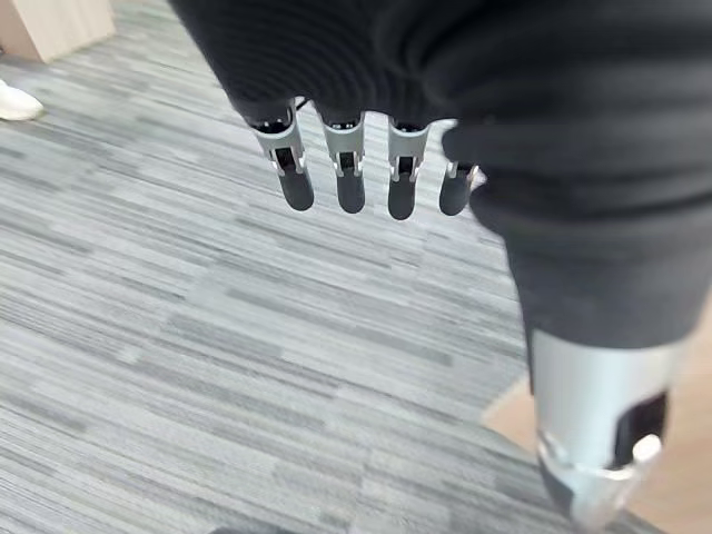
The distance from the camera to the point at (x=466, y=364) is 0.65 metres.
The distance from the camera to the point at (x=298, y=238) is 0.77 metres.
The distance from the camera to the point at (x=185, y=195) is 0.79 metres.
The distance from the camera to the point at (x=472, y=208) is 0.07 metres.
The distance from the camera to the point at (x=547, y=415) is 0.08 metres.
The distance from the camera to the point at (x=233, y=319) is 0.62 metres.
